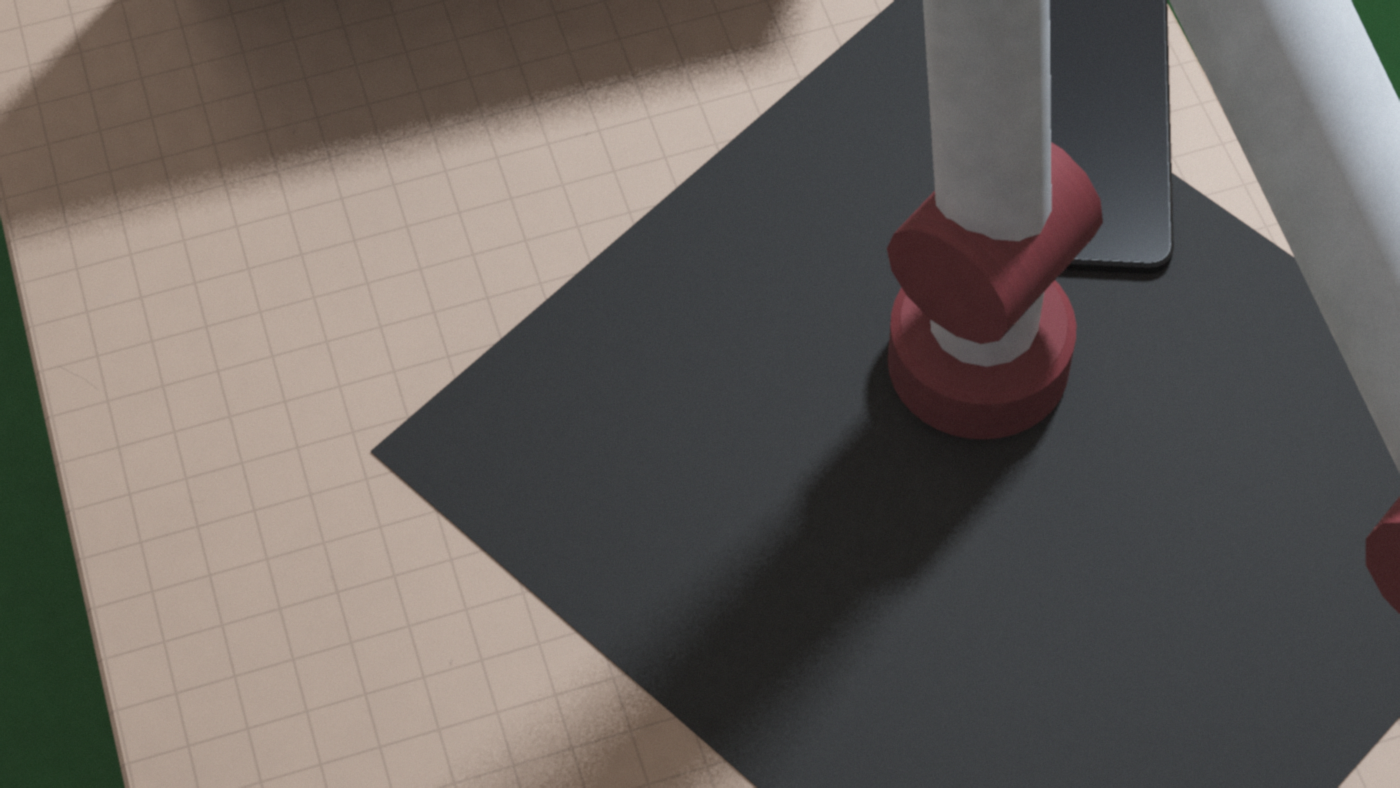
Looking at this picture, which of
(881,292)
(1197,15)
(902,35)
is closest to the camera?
(1197,15)

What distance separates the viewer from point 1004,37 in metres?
0.898

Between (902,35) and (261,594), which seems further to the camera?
(902,35)

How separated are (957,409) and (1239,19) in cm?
35.9

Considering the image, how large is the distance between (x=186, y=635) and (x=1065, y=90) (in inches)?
17.57

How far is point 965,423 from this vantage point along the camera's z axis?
1065 millimetres

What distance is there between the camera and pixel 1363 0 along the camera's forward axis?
7.513 feet

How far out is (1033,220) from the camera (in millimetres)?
983

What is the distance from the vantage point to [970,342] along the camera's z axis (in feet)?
3.425

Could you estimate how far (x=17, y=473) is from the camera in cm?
206.8

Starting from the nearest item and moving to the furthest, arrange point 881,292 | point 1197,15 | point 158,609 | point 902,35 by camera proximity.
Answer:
1. point 1197,15
2. point 158,609
3. point 881,292
4. point 902,35

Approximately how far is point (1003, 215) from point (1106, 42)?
0.232 meters

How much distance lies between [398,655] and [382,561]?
0.140 feet

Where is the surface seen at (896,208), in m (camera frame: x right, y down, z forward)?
(0.085, -0.080, 1.140)

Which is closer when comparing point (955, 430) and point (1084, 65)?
point (955, 430)

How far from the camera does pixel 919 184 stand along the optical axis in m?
1.147

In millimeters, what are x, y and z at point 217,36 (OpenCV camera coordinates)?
(-219, -162, 1199)

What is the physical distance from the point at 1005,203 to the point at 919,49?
0.234 meters

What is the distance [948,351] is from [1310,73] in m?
0.355

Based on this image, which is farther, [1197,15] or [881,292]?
[881,292]

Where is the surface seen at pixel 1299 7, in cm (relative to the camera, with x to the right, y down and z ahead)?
(16.3, -10.5, 71.5)

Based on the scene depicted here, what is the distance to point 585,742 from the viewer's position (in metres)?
1.013

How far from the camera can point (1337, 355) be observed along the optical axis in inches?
43.17
